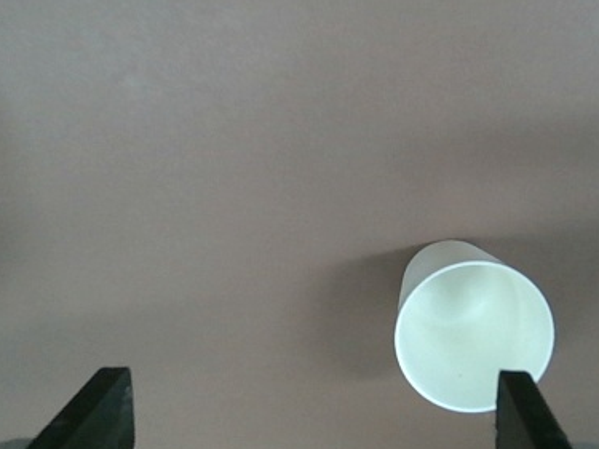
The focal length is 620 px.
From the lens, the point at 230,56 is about 0.36 metres away.
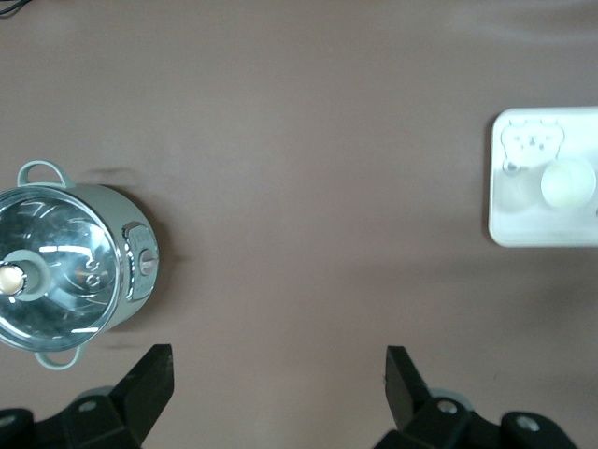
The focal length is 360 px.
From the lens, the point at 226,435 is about 0.67 metres away.
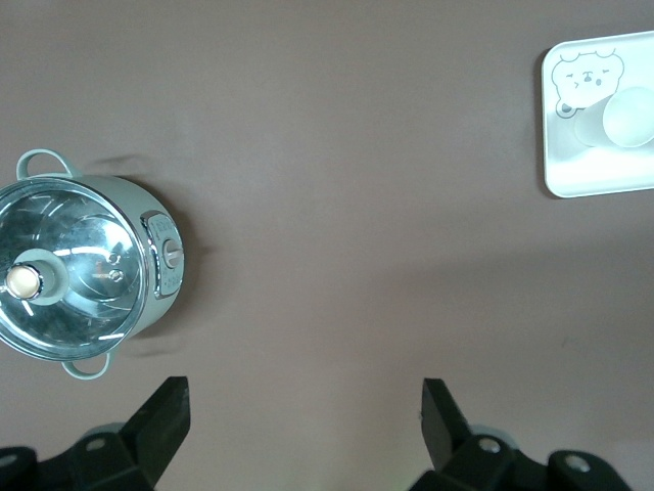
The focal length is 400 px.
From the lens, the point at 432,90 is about 0.59 metres away.
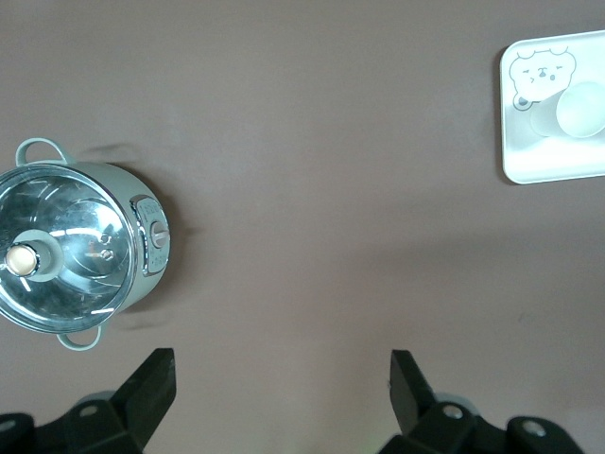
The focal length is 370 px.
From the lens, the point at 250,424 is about 0.68 metres away.
